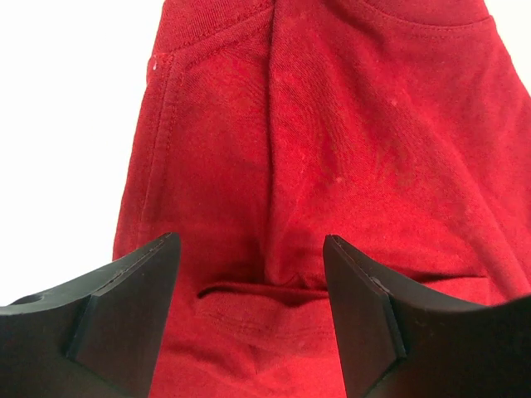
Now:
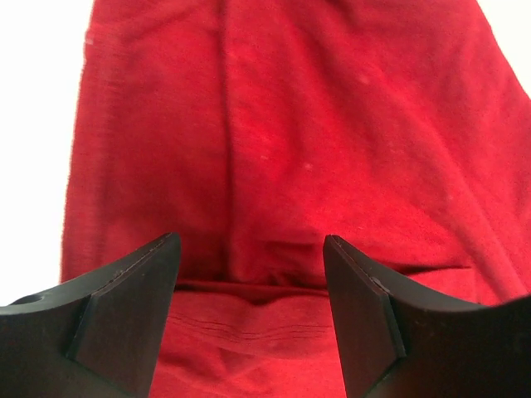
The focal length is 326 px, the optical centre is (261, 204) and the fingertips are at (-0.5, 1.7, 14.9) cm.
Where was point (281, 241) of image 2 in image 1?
[312, 248]
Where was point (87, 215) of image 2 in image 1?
[140, 221]
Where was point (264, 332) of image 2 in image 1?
[294, 332]
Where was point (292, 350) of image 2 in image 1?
[318, 349]
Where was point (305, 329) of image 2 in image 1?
[331, 330]
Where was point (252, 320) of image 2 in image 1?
[285, 320]
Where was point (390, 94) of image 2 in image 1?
[415, 115]
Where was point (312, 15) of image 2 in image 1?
[349, 44]
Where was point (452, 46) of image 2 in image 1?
[473, 73]
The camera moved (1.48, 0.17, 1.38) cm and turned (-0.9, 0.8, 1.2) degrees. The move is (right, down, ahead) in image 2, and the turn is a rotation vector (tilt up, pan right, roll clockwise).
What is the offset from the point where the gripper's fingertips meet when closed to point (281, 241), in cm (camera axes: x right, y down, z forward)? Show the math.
In image 1: (312, 248)
Lens distortion: small
Without the rotation = (312, 248) rotated by (0.9, -0.8, -1.2) degrees = (308, 242)
Disparity in x = 308 − 281 = 27 px
Pixels from centre = 308 − 261 = 47 px
Depth = (focal length × move right − pixels from centre × move ahead) ÷ disparity = (326 × 1.48 − 47 × 1.38) ÷ 27 = (482.48 − 64.86) ÷ 27 = 417.62 ÷ 27 = 15.5 cm
Right of the camera = (x − centre x) × depth ÷ focal length = (281 − 261) × 15.5 ÷ 326 = 1.0 cm
Down from the camera = (y − centre y) × depth ÷ focal length = (241 − 204) × 15.5 ÷ 326 = 1.8 cm
From the fingertips = (right, down, depth) − fingertips = (1.0, 1.8, 15.5) − (-0.5, 1.7, 14.9) = (1.5, 0.1, 0.6) cm
Between the fingers? yes
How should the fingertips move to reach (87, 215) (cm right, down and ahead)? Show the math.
In image 1: (140, 221)
Lens distortion: small
Without the rotation = (140, 221) rotated by (0.9, -0.8, -1.2) degrees = (135, 219)
Disparity in x = 135 − 87 = 48 px
Pixels from centre = 135 − 261 = -126 px
Depth = (focal length × move right − pixels from centre × move ahead) ÷ disparity = (326 × 1.48 − (-126) × 1.38) ÷ 48 = (482.48 − (-173.88)) ÷ 48 = 656.36 ÷ 48 = 13.7 cm
Right of the camera = (x − centre x) × depth ÷ focal length = (87 − 261) × 13.7 ÷ 326 = -7.3 cm
Down from the camera = (y − centre y) × depth ÷ focal length = (215 − 204) × 13.7 ÷ 326 = 0.5 cm
From the fingertips = (right, down, depth) − fingertips = (-7.3, 0.5, 13.7) − (-0.5, 1.7, 14.9) = (-6.8, -1.2, -1.2) cm
Between the fingers? no
